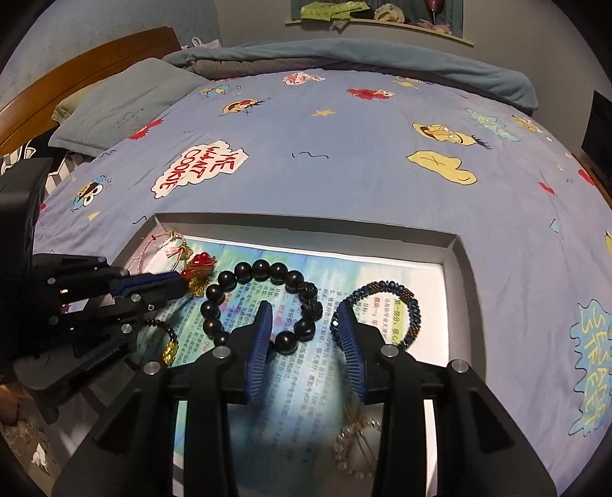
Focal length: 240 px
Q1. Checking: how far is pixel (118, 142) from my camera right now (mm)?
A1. 485 millimeters

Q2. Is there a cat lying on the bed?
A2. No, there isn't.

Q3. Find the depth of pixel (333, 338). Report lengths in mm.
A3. 147 millimeters

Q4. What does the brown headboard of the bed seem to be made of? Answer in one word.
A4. Wood

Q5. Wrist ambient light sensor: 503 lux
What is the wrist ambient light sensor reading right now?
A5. The wrist ambient light sensor reads 503 lux.

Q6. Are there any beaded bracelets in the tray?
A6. Yes, there are.

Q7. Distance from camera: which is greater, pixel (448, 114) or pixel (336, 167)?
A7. Pixel (448, 114)

